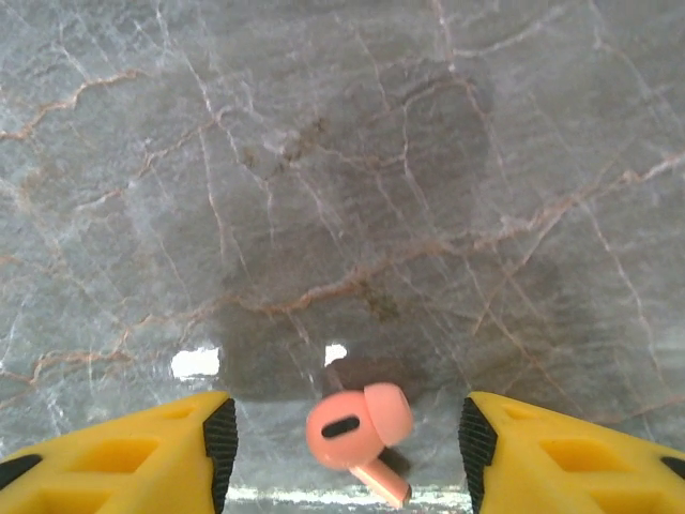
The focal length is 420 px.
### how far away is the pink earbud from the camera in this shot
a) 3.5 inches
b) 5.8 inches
a) 3.5 inches

